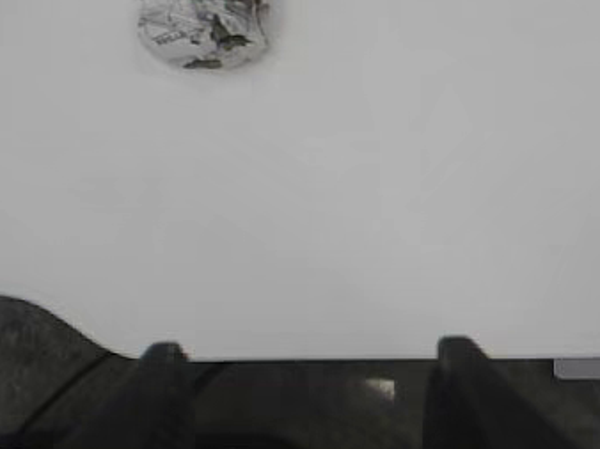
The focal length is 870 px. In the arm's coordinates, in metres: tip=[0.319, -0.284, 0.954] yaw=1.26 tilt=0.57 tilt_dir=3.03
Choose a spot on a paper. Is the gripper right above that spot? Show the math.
Paper: at (199, 22)
Where the gripper would land: (360, 322)
Offset right in the picture ≈ -0.054 m
Offset up in the picture ≈ 0.105 m
Picture right, in the arm's axes = (cos(yaw), sin(yaw)) = (cos(1.26), sin(1.26)) = (0.306, 0.952)
Picture up, in the arm's axes = (-sin(yaw), cos(yaw)) = (-0.952, 0.306)
Move = offset right × picture right + offset up × picture up = -0.054 × (0.306, 0.952) + 0.105 × (-0.952, 0.306) = (-0.116, -0.019) m
Goal = tip + move = (0.319, -0.284) + (-0.116, -0.019) = (0.203, -0.303) m
Distance to move = √((-0.116)² + (-0.019)²) = 0.118 m
Lined up (within 0.02 m)? 0.118 ≥ 0.02, so no
